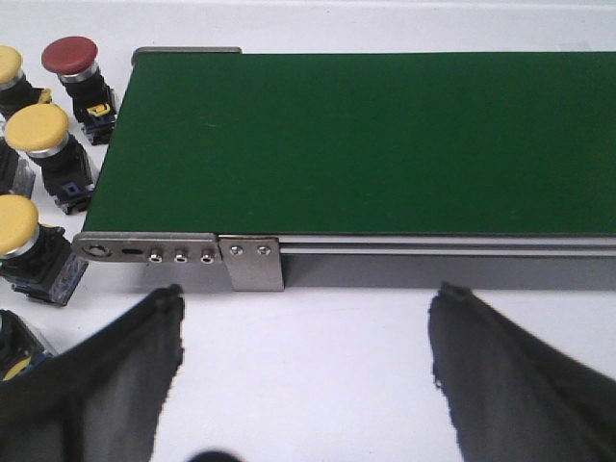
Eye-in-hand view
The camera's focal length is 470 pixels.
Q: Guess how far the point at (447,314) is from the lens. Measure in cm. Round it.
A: roughly 11cm
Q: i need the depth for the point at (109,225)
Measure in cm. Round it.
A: roughly 27cm
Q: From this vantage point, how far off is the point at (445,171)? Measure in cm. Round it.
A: roughly 29cm
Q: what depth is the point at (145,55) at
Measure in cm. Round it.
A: roughly 34cm
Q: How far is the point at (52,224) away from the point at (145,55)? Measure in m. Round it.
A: roughly 0.14m
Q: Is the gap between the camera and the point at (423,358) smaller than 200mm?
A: no
